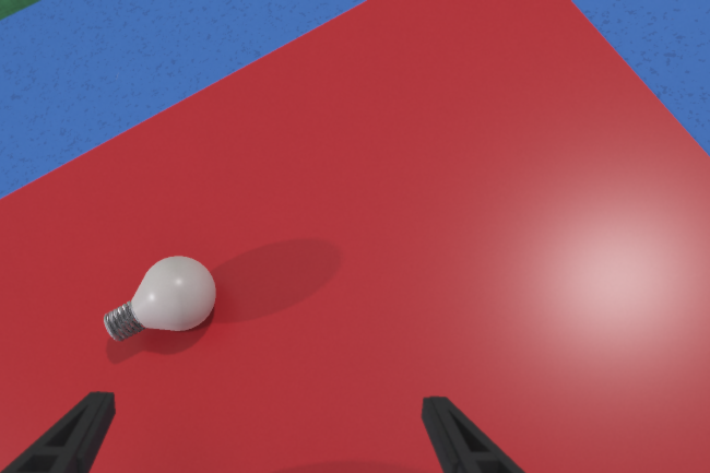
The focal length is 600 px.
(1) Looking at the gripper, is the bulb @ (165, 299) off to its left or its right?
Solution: Left!
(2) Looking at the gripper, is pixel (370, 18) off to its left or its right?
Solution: Right!
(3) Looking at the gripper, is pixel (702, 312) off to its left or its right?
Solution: Right!
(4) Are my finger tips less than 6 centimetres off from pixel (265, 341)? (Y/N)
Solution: N
